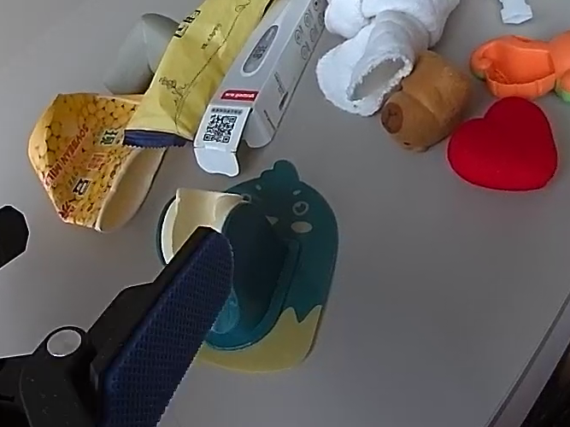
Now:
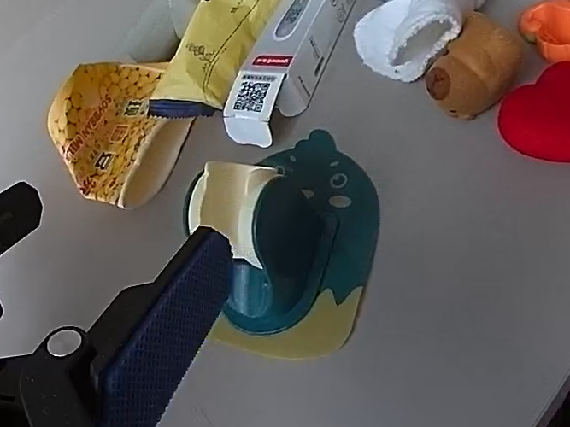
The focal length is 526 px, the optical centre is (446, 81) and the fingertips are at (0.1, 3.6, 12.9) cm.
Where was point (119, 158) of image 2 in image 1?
[96, 184]
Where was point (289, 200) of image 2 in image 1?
[255, 226]
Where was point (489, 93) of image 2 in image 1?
[440, 127]
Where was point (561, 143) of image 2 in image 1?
[507, 174]
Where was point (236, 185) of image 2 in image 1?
[204, 210]
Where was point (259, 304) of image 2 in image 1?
[226, 321]
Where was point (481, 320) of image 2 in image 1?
[432, 337]
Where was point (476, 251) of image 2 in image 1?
[427, 273]
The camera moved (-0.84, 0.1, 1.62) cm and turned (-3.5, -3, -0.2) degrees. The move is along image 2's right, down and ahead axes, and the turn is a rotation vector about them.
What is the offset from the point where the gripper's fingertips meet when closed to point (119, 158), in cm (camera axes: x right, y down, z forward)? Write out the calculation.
Same point in image 1: (96, 184)
Lens distortion: too large to triangulate
Depth ≈ 22.5 cm
Right of the camera ≈ -16.5 cm
Down from the camera ≈ 3.9 cm
From the fingertips = (right, down, depth) - fingertips = (-16.5, 3.9, 22.5) - (0.1, 3.6, 12.9) = (-16.6, 0.3, 9.6) cm
Would the fingertips close on that exact spot? no
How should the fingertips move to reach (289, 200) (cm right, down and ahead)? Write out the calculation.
Same point in image 1: (255, 226)
Lens distortion: too large to triangulate
Depth ≈ 17.6 cm
Right of the camera ≈ -5.5 cm
Down from the camera ≈ 4.2 cm
From the fingertips = (right, down, depth) - fingertips = (-5.5, 4.2, 17.6) - (0.1, 3.6, 12.9) = (-5.6, 0.6, 4.7) cm
Would the fingertips close on that exact spot? no
